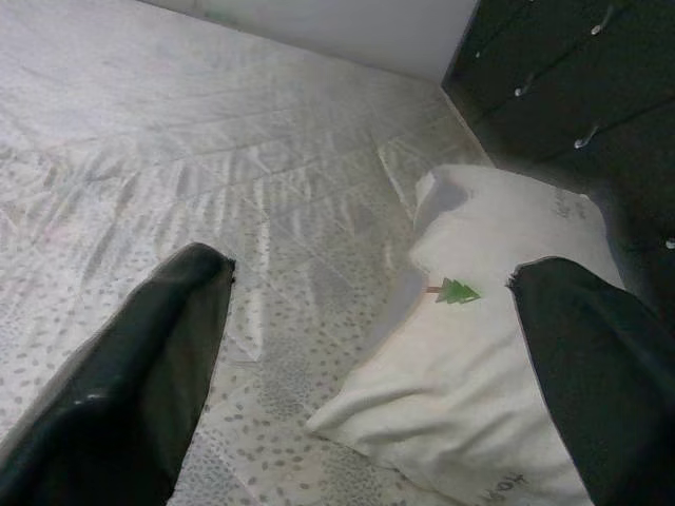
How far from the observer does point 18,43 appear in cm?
85.7

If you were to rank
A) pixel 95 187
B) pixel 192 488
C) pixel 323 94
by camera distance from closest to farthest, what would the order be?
pixel 192 488 < pixel 95 187 < pixel 323 94

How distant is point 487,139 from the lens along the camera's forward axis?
3.694 feet

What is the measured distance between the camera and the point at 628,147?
2.445 ft

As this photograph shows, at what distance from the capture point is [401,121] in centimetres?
111.2

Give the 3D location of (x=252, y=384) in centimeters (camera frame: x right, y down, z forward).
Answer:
(-9.2, 14.8, 47.4)

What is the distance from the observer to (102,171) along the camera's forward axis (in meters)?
0.655

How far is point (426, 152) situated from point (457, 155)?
3.55 inches

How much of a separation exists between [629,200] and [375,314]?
493mm

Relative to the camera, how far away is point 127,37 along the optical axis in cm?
101.2

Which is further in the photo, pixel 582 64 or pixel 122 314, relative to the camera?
pixel 582 64

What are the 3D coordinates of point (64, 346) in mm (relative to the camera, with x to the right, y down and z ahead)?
(-280, 99, 445)

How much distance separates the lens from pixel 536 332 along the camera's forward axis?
3.77 inches

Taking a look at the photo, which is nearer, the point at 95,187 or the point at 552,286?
the point at 552,286

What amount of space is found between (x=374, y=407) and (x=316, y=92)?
0.874m

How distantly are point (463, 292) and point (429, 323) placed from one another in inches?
2.23

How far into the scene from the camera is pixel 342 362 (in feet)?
1.746

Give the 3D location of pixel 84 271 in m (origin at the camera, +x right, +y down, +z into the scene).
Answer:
(-0.301, 0.026, 0.517)

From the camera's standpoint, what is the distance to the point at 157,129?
778mm

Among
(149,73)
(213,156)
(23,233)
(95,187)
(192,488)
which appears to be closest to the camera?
(192,488)

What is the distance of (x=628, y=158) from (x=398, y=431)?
646 mm

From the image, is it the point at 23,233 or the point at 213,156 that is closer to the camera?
the point at 23,233

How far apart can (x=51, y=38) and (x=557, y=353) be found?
3.748 feet
